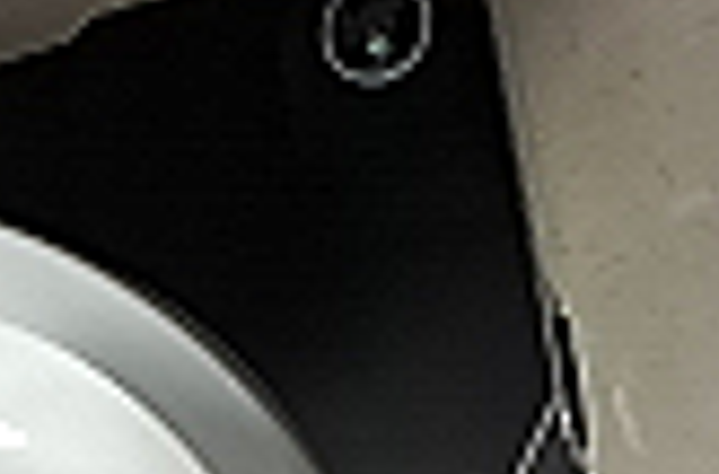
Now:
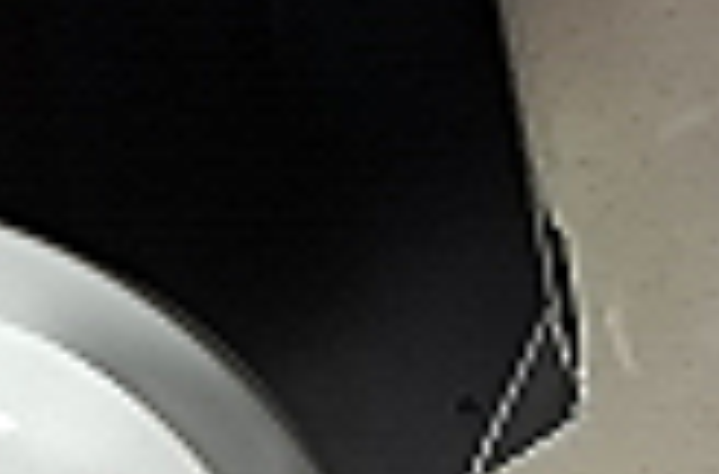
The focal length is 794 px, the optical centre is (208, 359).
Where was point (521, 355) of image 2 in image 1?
[530, 437]
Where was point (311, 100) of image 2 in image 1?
[330, 189]
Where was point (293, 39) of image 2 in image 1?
[314, 132]
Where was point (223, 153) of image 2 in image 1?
[245, 235]
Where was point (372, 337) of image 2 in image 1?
[385, 417]
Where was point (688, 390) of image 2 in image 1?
[694, 471]
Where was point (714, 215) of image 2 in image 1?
[718, 300]
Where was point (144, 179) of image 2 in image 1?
[168, 258]
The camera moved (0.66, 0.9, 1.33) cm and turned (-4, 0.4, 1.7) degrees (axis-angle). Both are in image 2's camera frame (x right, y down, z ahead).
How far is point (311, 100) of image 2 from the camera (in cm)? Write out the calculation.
Match in image 1: (330, 189)
Lens distortion: small
Without the rotation = (330, 189) rotated by (4, -0.4, -1.7) degrees = (320, 127)
Disparity in y = 127 − 100 = 27 px
Pixels from centre = 127 − 359 = -232 px
Depth = (focal length × move down − pixels from centre × move ahead) / disparity = (794 × 0.9 − (-232) × 1.33) / 27 = (714.6 − (-308.56)) / 27 = 1023.16 / 27 = 37.9 cm
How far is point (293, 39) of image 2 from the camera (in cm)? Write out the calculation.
Match in image 1: (314, 132)
Lens distortion: small
Without the rotation = (314, 132) rotated by (4, -0.4, -1.7) degrees = (303, 68)
Disparity in y = 68 − 39 = 29 px
Pixels from centre = 68 − 359 = -291 px
Depth = (focal length × move down − pixels from centre × move ahead) / disparity = (794 × 0.9 − (-291) × 1.33) / 29 = (714.6 − (-387.03)) / 29 = 1101.63 / 29 = 38.0 cm
